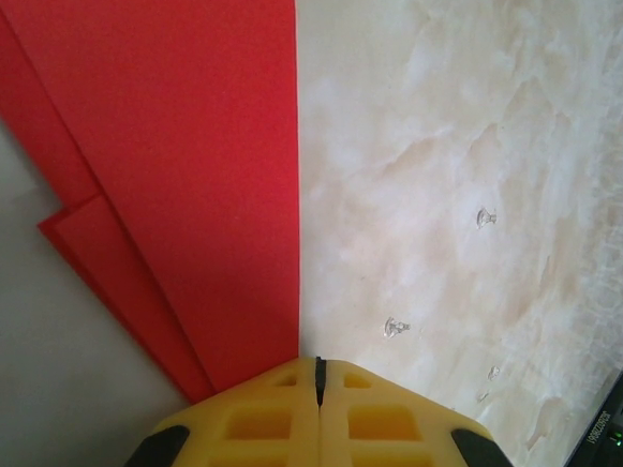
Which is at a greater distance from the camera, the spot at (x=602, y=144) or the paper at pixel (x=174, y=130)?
spot at (x=602, y=144)

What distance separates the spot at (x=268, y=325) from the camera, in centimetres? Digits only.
8.2

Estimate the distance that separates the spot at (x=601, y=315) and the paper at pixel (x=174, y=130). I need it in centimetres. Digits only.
32.1

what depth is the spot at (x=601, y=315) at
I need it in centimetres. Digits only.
28.5

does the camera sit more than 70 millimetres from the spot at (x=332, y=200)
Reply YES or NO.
YES

